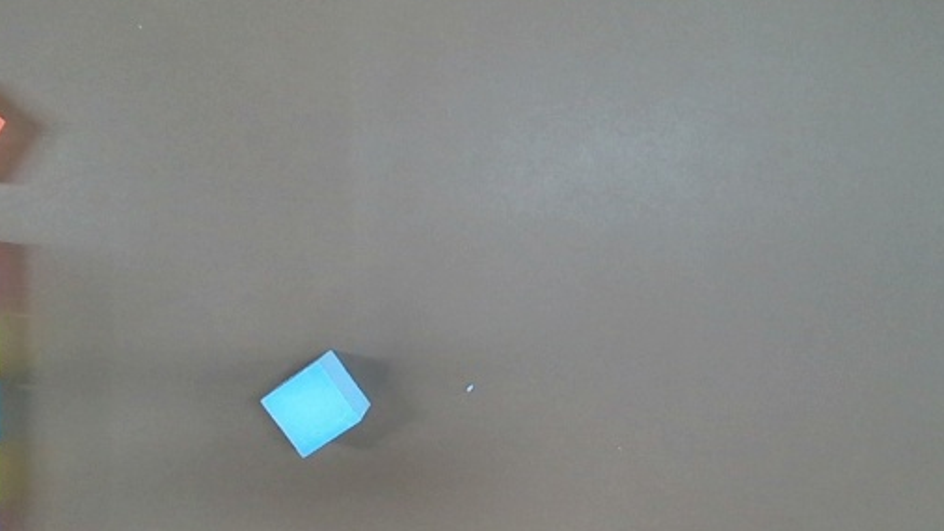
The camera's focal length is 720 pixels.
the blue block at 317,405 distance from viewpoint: 58.7 cm
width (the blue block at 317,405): 7.0 cm
